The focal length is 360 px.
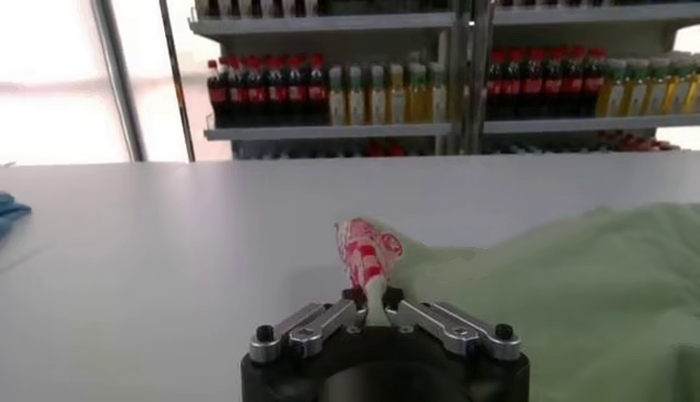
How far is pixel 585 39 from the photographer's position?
1.487 m

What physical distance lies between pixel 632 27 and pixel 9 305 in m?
2.036

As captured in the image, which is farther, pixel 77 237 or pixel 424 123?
pixel 424 123

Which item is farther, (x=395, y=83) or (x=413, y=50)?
(x=413, y=50)

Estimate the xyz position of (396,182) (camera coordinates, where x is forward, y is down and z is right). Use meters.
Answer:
(0.489, -0.032, 0.063)

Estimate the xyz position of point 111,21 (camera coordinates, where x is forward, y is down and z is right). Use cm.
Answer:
(173.3, -90.0, -116.1)

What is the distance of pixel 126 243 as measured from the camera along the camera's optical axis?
0.357 meters

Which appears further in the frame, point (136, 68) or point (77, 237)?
point (136, 68)

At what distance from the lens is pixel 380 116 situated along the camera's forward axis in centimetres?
128.6

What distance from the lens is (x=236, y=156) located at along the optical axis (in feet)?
5.037

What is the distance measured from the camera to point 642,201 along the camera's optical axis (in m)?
0.404

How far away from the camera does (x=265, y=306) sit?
0.261 metres

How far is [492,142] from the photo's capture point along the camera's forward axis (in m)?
1.511

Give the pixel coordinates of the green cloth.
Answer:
(569, 295)

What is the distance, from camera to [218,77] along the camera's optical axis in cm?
125.1

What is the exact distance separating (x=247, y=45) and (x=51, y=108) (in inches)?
48.30

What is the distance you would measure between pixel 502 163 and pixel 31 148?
2.474 m

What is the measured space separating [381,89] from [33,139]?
198.0 cm
